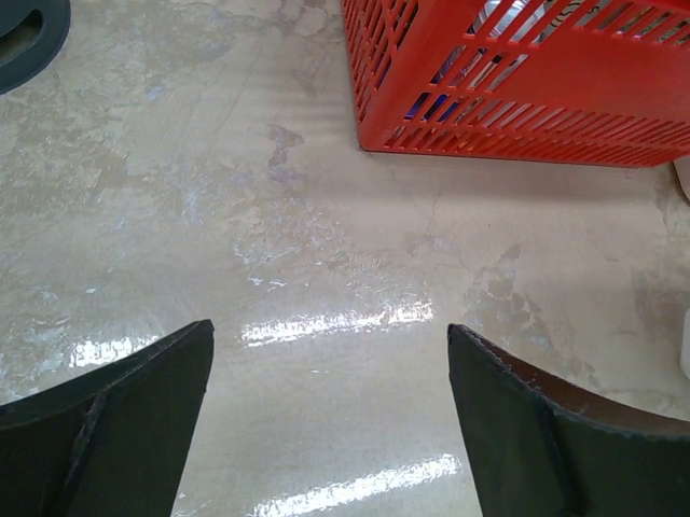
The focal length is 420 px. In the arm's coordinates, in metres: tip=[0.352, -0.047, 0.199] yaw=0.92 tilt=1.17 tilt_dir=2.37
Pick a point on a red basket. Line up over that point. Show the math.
Red basket: at (518, 120)
Where the gripper would land: (271, 366)
Error right in the image ≈ 0.180 m
Error up in the image ≈ 0.194 m
Image right, in the arm's axes = (cos(yaw), sin(yaw)) = (cos(0.92), sin(0.92)) = (0.606, 0.796)
Image up, in the arm's axes = (-sin(yaw), cos(yaw)) = (-0.796, 0.606)
Move = error right * image right + error up * image up = 0.180 * (0.606, 0.796) + 0.194 * (-0.796, 0.606) = (-0.045, 0.261) m
Goal = tip + move = (0.352, -0.047) + (-0.045, 0.261) = (0.307, 0.214) m
Length of the move = sqrt((-0.045)^2 + 0.261^2) = 0.265 m
Already lined up (within 0.02 m)? 0.265 >= 0.02, so no
